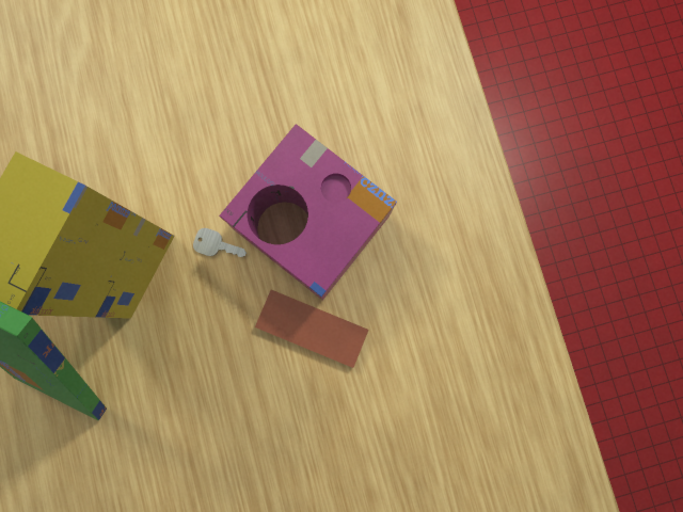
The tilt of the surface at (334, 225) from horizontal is 0 deg.
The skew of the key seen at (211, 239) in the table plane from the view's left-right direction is 18 deg.
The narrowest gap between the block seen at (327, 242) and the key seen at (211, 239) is 7 millimetres.
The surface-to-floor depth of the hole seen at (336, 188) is 6 millimetres.
